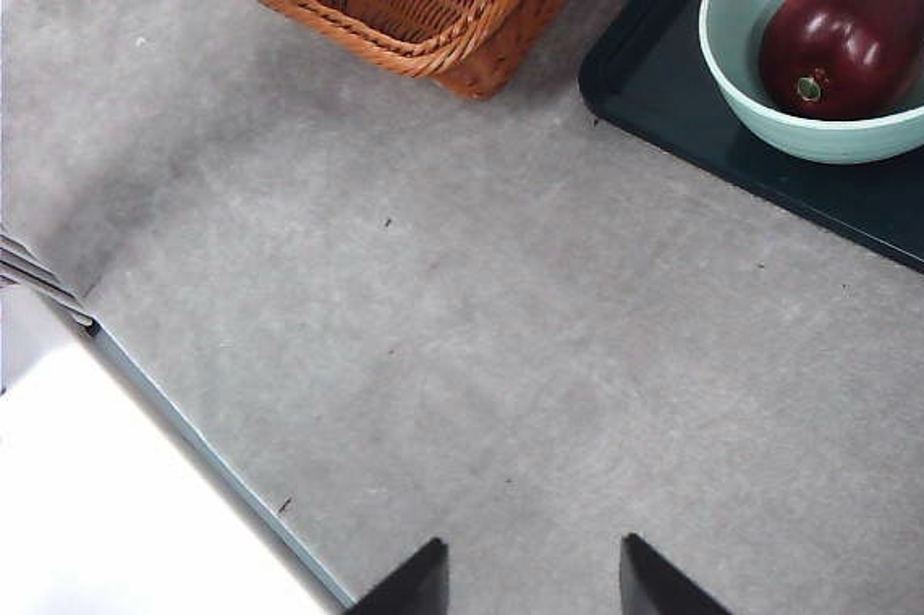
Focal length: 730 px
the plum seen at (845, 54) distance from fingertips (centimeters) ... 25
